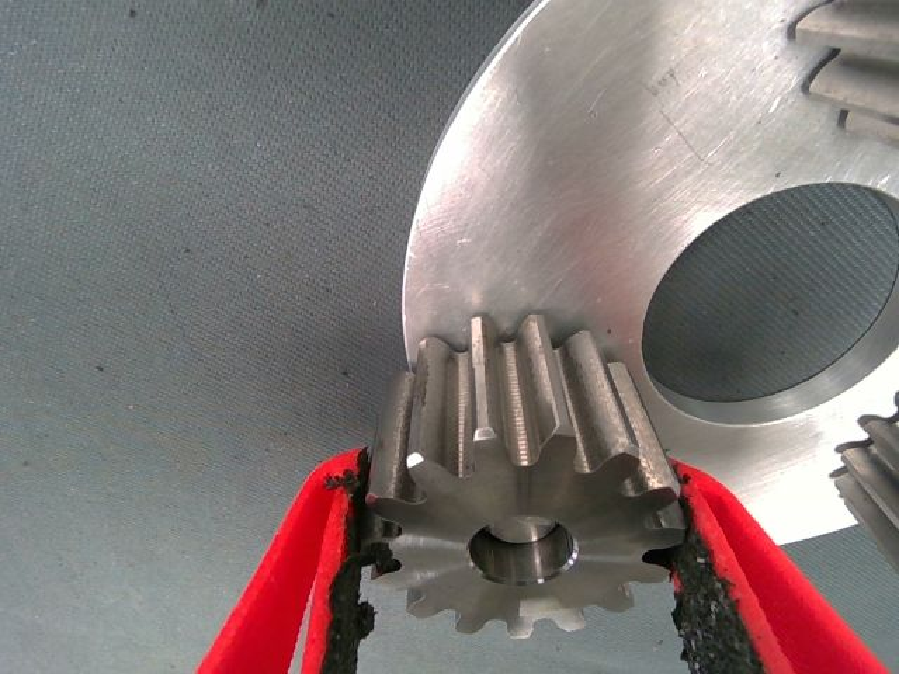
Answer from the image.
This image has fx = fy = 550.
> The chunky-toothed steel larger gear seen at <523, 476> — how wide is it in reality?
42mm
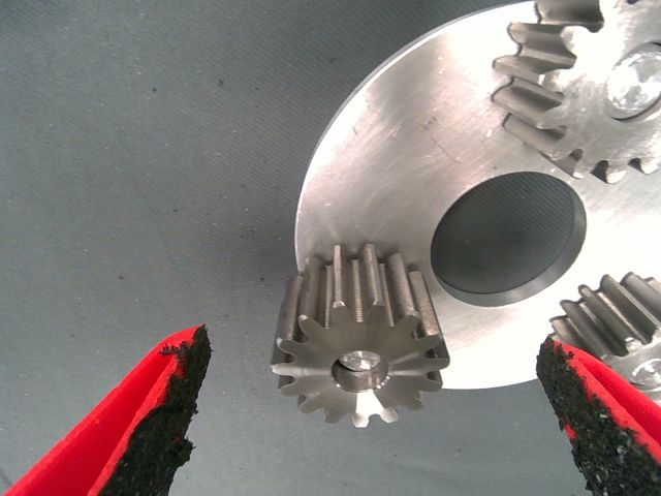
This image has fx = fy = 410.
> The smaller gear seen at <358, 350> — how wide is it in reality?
45mm
